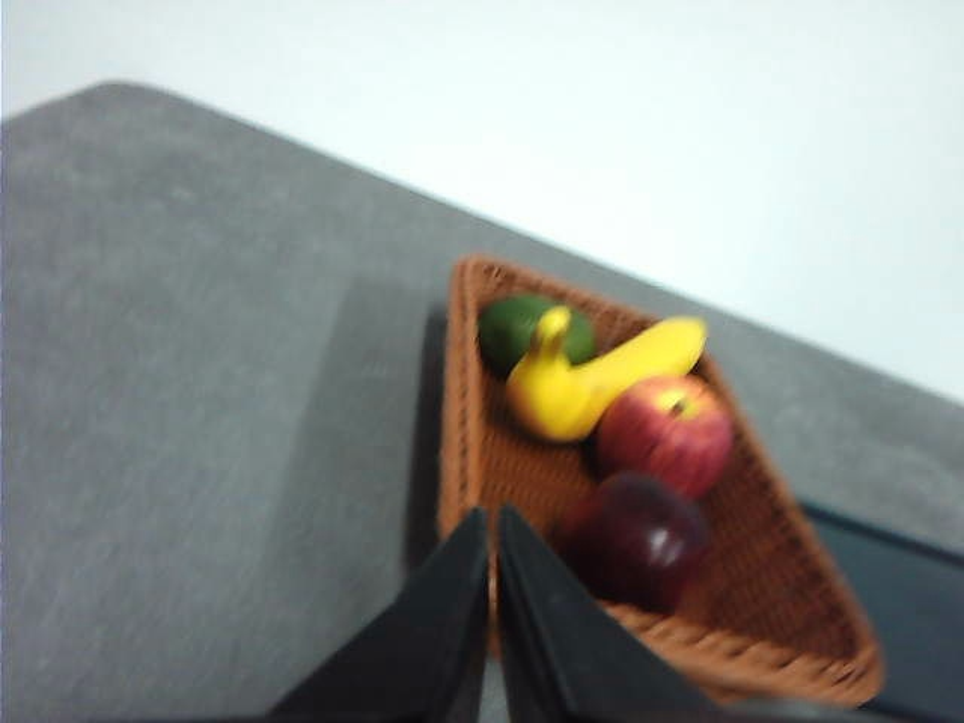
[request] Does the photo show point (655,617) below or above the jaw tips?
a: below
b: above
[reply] a: below
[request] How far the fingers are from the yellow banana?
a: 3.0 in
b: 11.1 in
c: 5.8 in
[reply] b: 11.1 in
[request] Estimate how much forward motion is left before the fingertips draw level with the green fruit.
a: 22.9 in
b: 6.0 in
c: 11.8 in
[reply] c: 11.8 in
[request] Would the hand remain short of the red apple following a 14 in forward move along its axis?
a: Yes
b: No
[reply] b: No
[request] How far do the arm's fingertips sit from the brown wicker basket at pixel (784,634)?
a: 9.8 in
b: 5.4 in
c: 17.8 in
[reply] a: 9.8 in
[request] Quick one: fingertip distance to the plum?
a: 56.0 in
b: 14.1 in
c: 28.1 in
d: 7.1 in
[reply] d: 7.1 in
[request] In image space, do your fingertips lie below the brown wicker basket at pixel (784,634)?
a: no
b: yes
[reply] a: no
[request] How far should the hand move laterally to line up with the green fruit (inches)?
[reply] 0.6 in right.
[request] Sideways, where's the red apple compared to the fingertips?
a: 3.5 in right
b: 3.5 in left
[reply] a: 3.5 in right
